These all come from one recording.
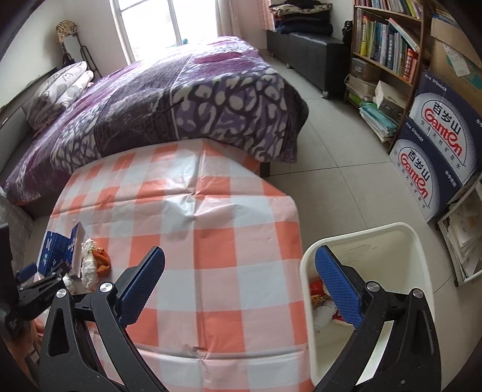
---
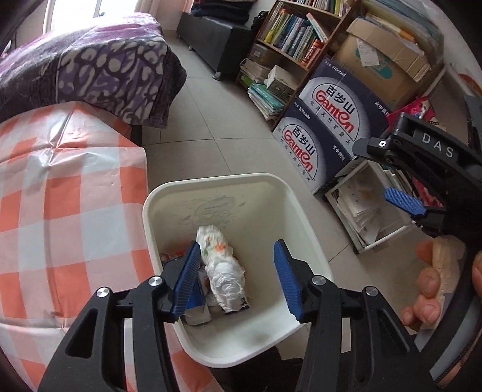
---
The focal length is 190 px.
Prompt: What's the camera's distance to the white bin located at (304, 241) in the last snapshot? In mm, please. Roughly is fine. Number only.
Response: 273

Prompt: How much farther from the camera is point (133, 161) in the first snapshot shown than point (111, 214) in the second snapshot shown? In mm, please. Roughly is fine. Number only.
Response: 196

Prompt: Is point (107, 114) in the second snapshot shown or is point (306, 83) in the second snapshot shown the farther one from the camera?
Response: point (306, 83) in the second snapshot shown

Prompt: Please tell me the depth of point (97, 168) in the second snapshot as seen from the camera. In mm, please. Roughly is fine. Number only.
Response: 188

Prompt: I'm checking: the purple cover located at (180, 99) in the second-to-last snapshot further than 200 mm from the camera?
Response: yes

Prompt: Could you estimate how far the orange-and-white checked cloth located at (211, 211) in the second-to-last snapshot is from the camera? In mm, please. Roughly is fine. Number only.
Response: 268

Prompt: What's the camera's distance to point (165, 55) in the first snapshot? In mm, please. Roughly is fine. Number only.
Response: 922

